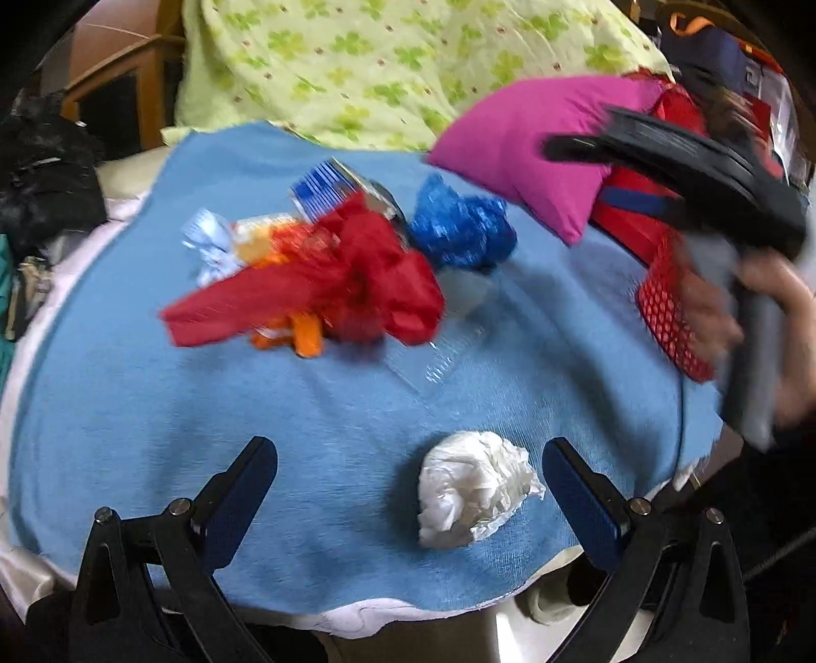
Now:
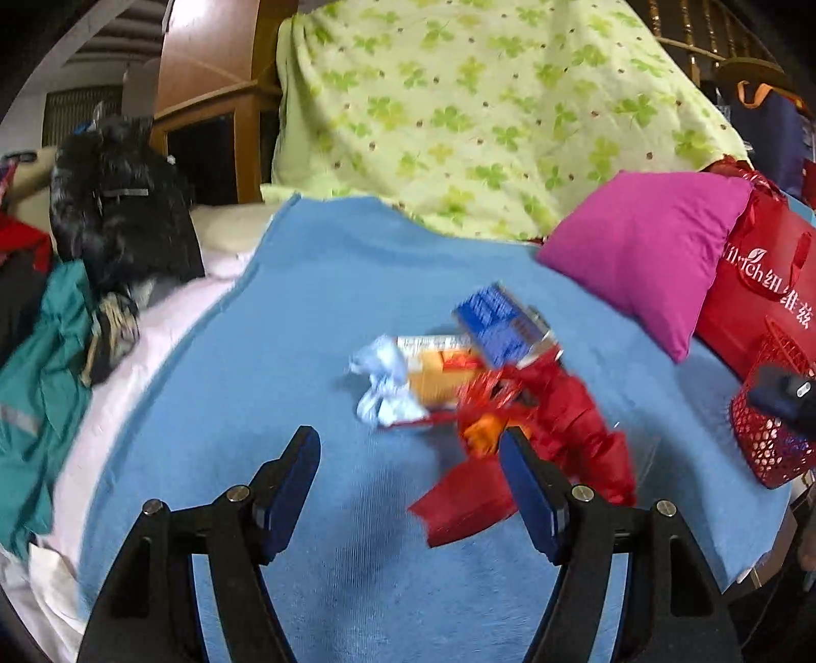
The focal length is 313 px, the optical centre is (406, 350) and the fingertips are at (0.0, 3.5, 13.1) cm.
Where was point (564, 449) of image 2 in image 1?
[353, 273]
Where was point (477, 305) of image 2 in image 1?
[311, 180]
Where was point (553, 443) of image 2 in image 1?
[342, 269]
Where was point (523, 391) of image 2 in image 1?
[331, 238]
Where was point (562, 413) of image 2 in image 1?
[350, 241]
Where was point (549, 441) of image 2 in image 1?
[338, 267]
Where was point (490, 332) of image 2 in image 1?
[316, 197]
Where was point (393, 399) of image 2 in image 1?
[220, 264]
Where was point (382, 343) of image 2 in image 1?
[204, 217]
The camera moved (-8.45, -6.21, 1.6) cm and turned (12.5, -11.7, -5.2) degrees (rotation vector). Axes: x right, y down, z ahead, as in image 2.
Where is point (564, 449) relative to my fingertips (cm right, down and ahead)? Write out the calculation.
Same point in image 1: (353, 273)
Lens distortion: too large to triangulate
Estimated depth ≈ 15.8 cm
Right of the camera ≈ 9.1 cm
Down from the camera ≈ 5.7 cm
From the fingertips = (right, down, depth) − fingertips = (9.1, 5.7, 15.8) − (0.0, 3.5, 13.1) = (9.1, 2.2, 2.7) cm
Between the fingers? no
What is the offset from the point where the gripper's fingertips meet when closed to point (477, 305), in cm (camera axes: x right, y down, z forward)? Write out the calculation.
Same point in image 1: (311, 180)
Lens distortion: too large to triangulate
Estimated depth ≈ 27.7 cm
Right of the camera = (x − centre x) × depth / focal length = (477 − 406) × 27.7 / 313 = 6.3 cm
Down from the camera = (y − centre y) × depth / focal length = (305 − 350) × 27.7 / 313 = -4.0 cm
From the fingertips = (right, down, depth) − fingertips = (6.3, -4.0, 27.7) − (0.0, 3.5, 13.1) = (6.3, -7.5, 14.6) cm
Between the fingers? no
